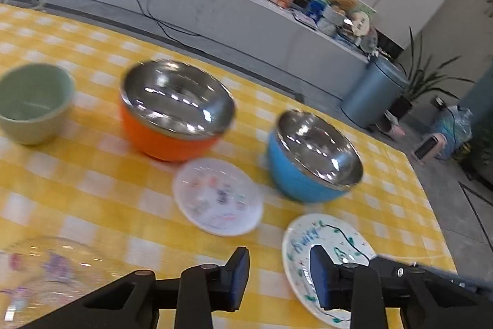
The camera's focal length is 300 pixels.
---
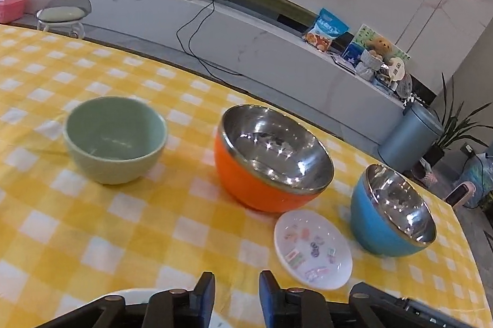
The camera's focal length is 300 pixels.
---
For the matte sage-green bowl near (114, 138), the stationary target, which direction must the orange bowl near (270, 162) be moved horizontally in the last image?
Left
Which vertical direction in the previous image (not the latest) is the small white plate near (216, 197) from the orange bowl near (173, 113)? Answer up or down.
Down
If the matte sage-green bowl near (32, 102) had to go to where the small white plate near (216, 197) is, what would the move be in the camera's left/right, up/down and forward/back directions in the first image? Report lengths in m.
0.193 metres right; 0.098 metres down; 0.082 metres forward
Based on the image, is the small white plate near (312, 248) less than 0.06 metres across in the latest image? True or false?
False
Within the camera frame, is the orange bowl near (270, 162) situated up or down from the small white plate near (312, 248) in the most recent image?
Up
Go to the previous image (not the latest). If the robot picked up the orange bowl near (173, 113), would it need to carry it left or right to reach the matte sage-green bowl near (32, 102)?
Left
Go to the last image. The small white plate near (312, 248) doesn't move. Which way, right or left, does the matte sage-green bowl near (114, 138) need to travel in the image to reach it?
Right
